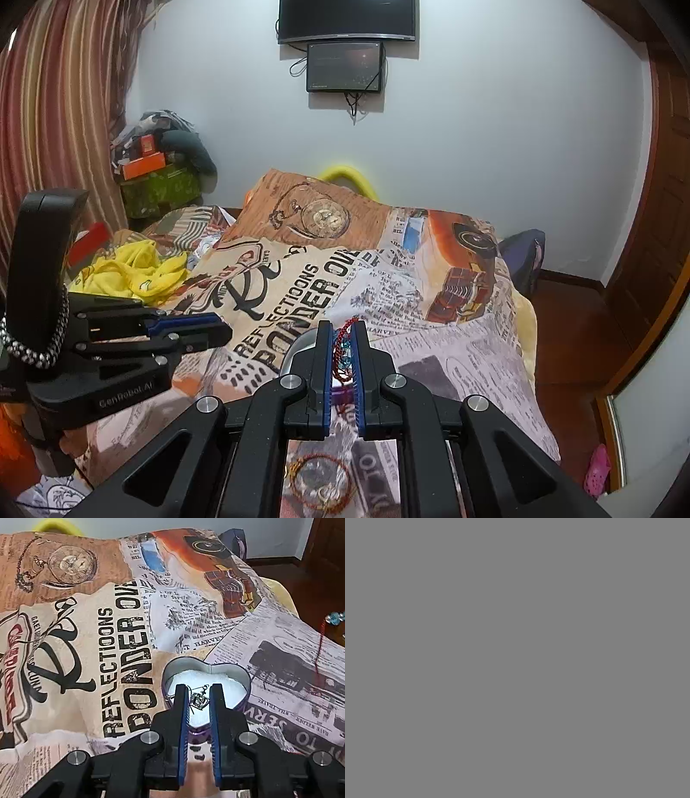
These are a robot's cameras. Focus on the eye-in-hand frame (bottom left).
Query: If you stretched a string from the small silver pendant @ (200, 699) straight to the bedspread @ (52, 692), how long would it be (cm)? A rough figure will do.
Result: 17
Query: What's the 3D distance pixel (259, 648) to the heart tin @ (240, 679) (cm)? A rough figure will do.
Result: 9
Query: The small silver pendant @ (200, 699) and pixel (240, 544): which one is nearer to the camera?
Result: small silver pendant @ (200, 699)
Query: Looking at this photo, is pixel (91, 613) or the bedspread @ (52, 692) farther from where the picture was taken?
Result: pixel (91, 613)
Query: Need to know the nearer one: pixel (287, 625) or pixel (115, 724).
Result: pixel (115, 724)
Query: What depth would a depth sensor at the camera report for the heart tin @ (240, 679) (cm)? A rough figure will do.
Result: 27
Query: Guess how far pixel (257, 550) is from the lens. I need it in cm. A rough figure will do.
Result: 177
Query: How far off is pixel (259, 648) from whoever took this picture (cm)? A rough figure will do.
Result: 33
